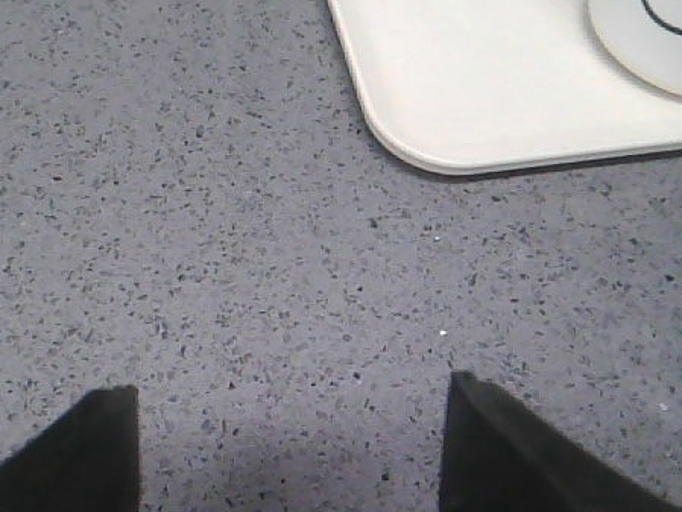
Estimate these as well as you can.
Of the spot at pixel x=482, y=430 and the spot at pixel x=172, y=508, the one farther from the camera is the spot at pixel x=172, y=508.
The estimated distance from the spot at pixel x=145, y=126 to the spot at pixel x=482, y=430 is 21.4 cm.
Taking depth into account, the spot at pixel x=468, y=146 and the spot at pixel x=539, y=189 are 3.2 cm apart.
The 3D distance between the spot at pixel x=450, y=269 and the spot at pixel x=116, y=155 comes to 12.8 cm.
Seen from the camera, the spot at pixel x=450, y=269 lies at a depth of 27.0 cm.
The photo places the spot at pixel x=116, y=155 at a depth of 27.0 cm.
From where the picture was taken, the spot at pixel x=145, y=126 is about 27.8 cm away.
